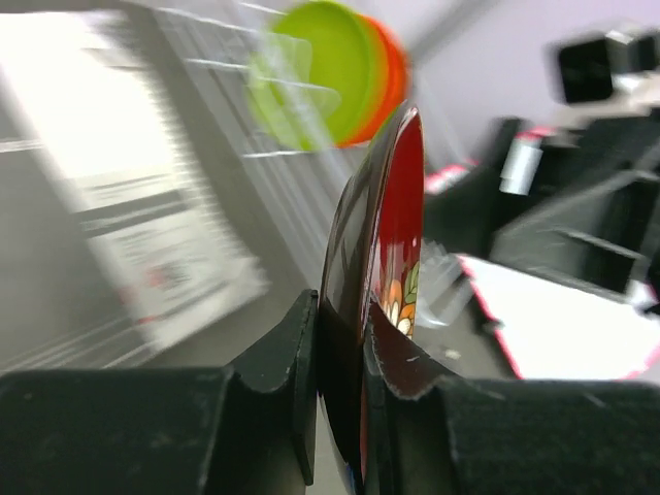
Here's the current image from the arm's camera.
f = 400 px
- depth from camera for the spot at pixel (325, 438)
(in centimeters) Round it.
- Looks like 34 centimeters.
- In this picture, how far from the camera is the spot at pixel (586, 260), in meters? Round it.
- About 0.20 meters.
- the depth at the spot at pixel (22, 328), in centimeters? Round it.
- The depth is 22 centimeters.
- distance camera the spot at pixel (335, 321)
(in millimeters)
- Somewhere near 109 millimeters.
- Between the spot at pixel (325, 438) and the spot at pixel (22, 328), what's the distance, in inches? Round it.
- My estimate is 9 inches.
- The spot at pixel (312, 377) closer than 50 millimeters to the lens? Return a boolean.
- False
